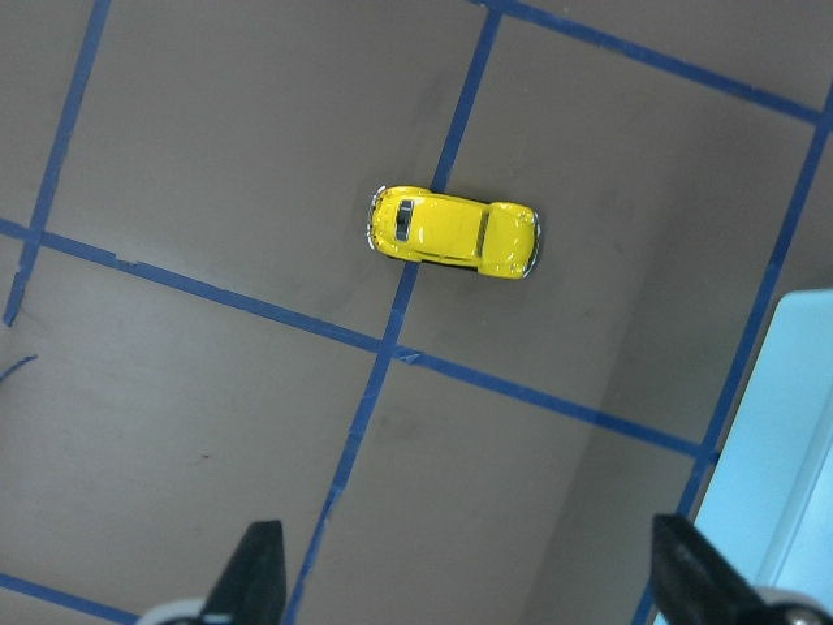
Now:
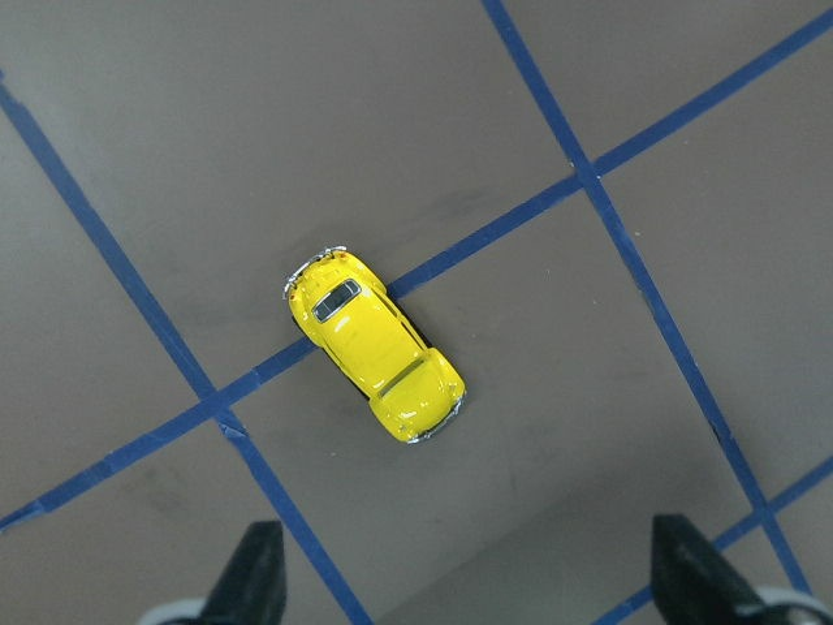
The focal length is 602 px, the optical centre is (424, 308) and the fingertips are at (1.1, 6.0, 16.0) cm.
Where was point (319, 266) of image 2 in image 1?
[377, 211]
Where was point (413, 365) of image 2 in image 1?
[484, 219]
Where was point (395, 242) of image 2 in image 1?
[412, 156]
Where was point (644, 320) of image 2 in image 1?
[621, 63]
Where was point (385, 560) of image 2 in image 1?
[573, 364]
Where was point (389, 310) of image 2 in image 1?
[442, 199]
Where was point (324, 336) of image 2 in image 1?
[416, 249]
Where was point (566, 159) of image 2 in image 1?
[476, 5]
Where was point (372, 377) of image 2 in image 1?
[465, 248]
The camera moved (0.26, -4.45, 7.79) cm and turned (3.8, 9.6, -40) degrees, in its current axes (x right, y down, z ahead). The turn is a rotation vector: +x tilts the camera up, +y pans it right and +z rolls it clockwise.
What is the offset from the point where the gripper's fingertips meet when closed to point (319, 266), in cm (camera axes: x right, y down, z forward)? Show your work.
Match in image 1: (377, 211)
Lens distortion: small
Without the rotation = (377, 211) rotated by (-3.8, -9.6, 40) degrees = (344, 206)
Parallax in y = 206 − 266 = -60 px
Pixels from centre = 206 − 308 = -102 px
Depth = (focal length × move down − pixels from centre × move ahead) / parallax = (602 × (-4.45) − (-102) × 7.79) / (-60) = (-2678.9 − (-794.58)) / (-60) = -1884.32 / (-60) = 31.4 cm
Right of the camera = (x − centre x) × depth / focal length = (319 − 424) × 31.4 / 602 = -5.5 cm
Down from the camera = (y − centre y) × depth / focal length = (266 − 308) × 31.4 / 602 = -2.2 cm
Offset = (right, down, depth) − fingertips = (-5.5, -2.2, 31.4) − (1.1, 6.0, 16.0) = (-6.6, -8.2, 15.4) cm
Is that point where the fingertips would close? no
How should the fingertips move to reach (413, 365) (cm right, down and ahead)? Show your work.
Match in image 1: (484, 219)
Lens distortion: small
Without the rotation = (484, 219) rotated by (-3.8, -9.6, 40) degrees = (420, 282)
Parallax in y = 282 − 365 = -83 px
Pixels from centre = 282 − 308 = -26 px
Depth = (focal length × move down − pixels from centre × move ahead) / parallax = (602 × (-4.45) − (-26) × 7.79) / (-83) = (-2678.9 − (-202.54)) / (-83) = -2476.36 / (-83) = 29.8 cm
Right of the camera = (x − centre x) × depth / focal length = (413 − 424) × 29.8 / 602 = -0.5 cm
Down from the camera = (y − centre y) × depth / focal length = (365 − 308) × 29.8 / 602 = 2.8 cm
Offset = (right, down, depth) − fingertips = (-0.5, 2.8, 29.8) − (1.1, 6.0, 16.0) = (-1.6, -3.2, 13.8) cm
Is that point where the fingertips would close? no
